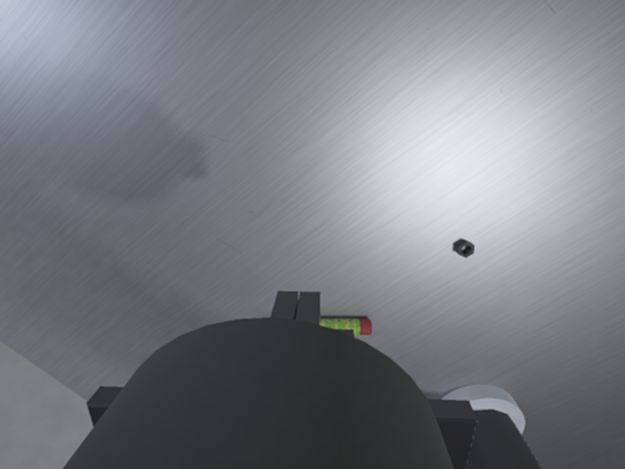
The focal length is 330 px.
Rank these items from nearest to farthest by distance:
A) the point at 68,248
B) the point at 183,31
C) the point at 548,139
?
the point at 183,31, the point at 548,139, the point at 68,248

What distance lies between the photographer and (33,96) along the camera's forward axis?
23.6 cm

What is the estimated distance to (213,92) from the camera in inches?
9.23

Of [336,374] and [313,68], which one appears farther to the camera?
[313,68]

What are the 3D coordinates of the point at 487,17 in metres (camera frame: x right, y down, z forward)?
(0.115, -0.143, 0.217)

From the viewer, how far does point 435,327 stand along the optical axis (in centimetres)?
31.3

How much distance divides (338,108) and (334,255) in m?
0.118

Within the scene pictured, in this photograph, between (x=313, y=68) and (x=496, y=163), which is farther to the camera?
(x=496, y=163)

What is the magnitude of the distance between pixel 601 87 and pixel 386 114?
0.495ft

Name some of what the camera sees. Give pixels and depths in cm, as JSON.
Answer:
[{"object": "nut", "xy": [467, 251], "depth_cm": 27.9}]

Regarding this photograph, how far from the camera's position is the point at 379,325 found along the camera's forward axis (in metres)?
0.313

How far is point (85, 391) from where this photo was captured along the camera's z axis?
1.135 feet

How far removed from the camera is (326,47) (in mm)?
224

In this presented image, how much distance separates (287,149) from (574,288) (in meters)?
0.282

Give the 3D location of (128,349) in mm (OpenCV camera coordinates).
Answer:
(-181, 113, 324)

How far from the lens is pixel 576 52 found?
0.224 metres

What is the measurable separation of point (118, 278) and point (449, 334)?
310 millimetres

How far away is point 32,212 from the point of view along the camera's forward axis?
0.885ft
